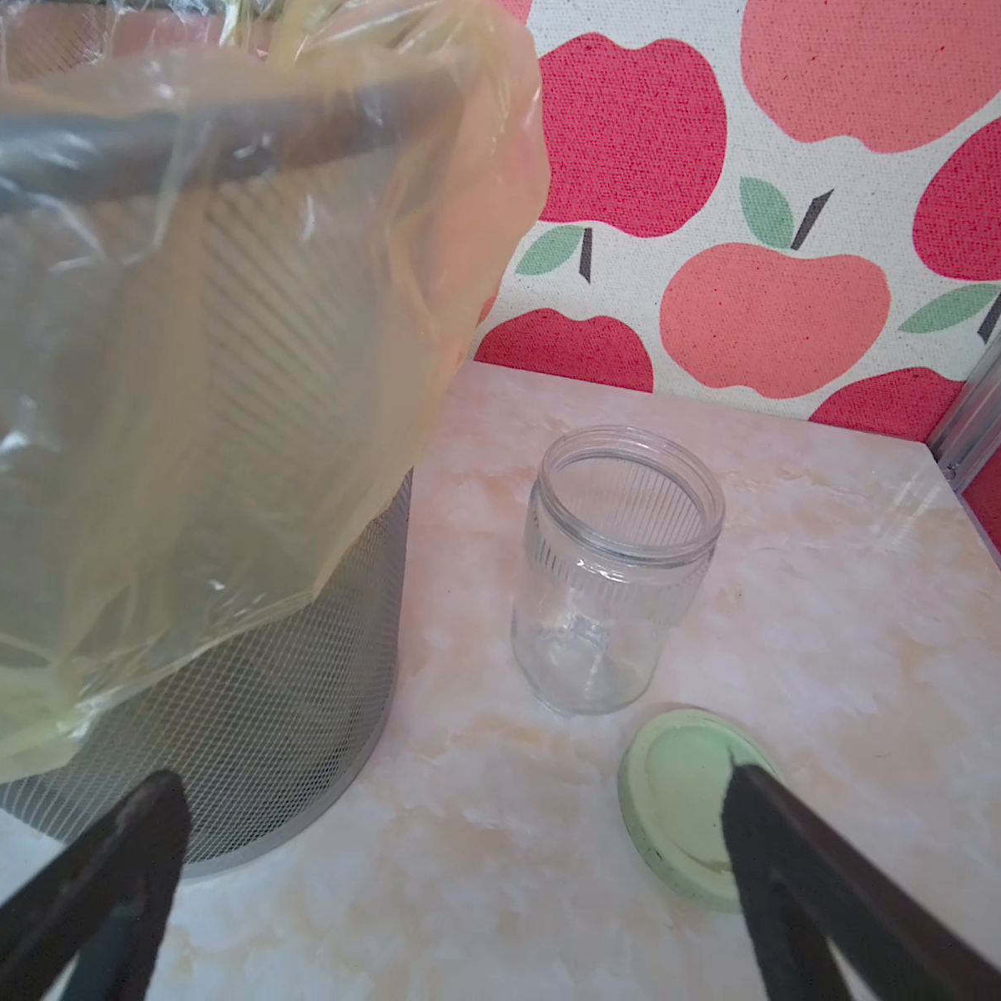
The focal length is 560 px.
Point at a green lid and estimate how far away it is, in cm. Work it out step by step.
Position in the image: (681, 759)
Edges: (666, 883), (714, 717)
Size in the image = √((714 - 666)² + (883 - 717)²) = 173 px
Physical size ≈ 7.9 cm
Depth = focal length · physical size / size in the image = 560 · 7.9 / 173 = 25.6 cm
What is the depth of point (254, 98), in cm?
7.5
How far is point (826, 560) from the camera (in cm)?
39.4
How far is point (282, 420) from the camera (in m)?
0.098
